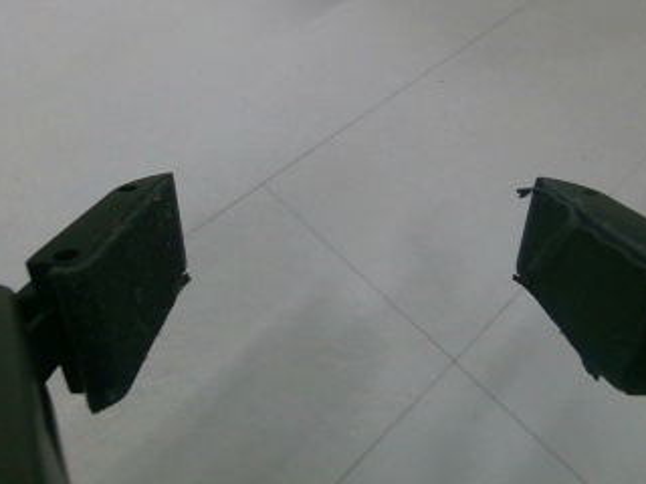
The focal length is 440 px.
In this image, the depth of pixel (261, 232) is roughly 0.15m.
In this image, the depth of pixel (422, 416) is roughly 0.12m.
The range from the camera to pixel (57, 67) is 0.21m.
Looking through the camera, pixel (580, 218) is about 0.08m away.
Along the camera's viewing axis, pixel (291, 460) is 0.11m out.
Pixel (297, 67) has a depth from the camera of 0.20m.
Pixel (390, 450) appears at a camera distance of 0.11m.
